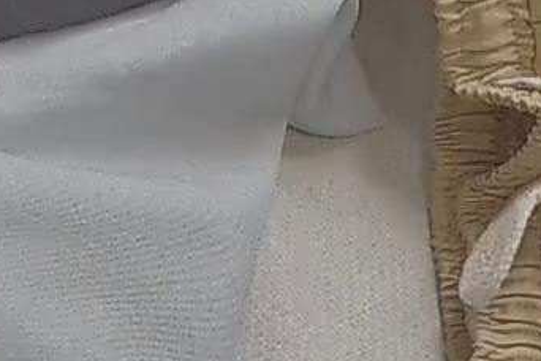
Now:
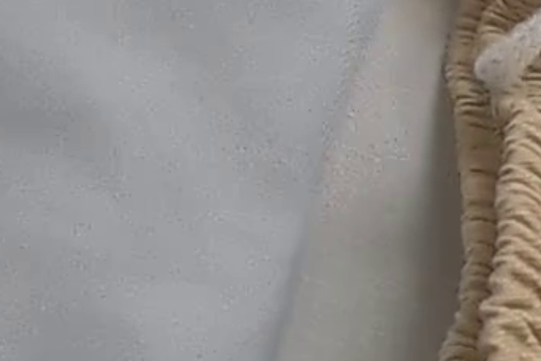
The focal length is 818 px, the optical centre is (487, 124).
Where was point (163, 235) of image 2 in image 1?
out of view
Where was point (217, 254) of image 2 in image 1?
out of view
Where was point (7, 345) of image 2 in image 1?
out of view
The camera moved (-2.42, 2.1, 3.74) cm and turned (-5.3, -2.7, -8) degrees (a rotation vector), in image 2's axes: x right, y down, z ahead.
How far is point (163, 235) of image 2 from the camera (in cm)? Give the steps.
Match in image 1: out of view, so can't triangulate
Depth by eye ≈ 11.4 cm
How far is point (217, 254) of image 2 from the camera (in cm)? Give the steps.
Match in image 1: out of view, so can't triangulate
Depth by eye ≈ 12.0 cm
